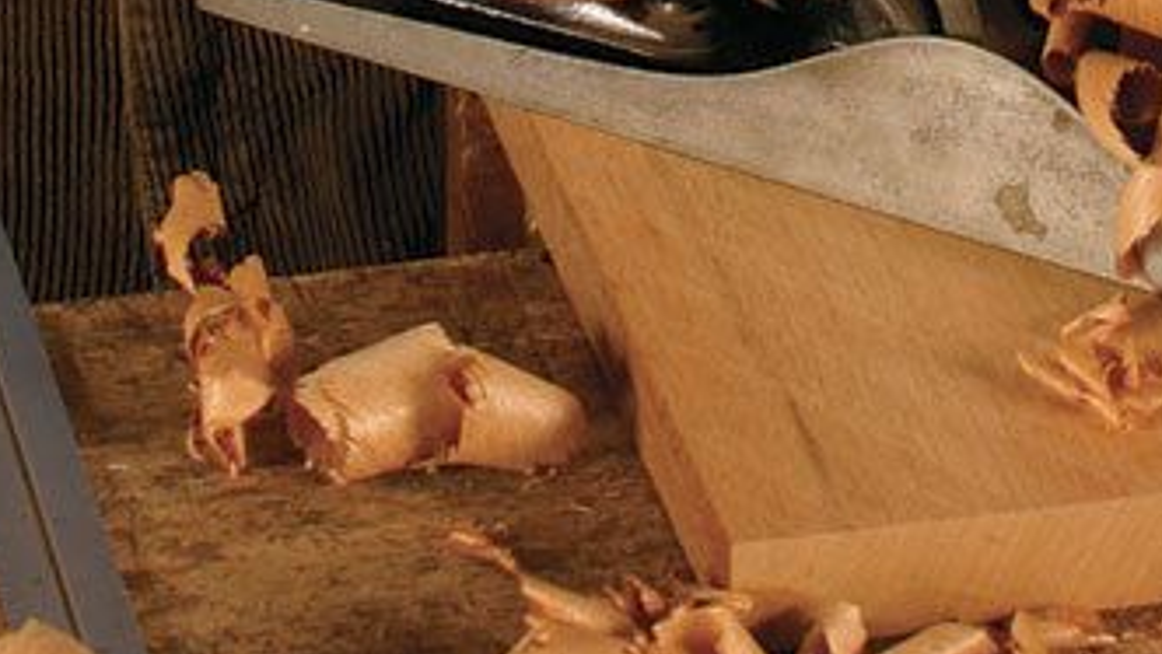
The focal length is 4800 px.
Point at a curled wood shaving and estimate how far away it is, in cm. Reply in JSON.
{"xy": [428, 410], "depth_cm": 114.7}
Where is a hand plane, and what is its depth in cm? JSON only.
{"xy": [789, 22], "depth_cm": 128.2}
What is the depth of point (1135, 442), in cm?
113.5
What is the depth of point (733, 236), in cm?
119.9
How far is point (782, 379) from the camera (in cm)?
114.4
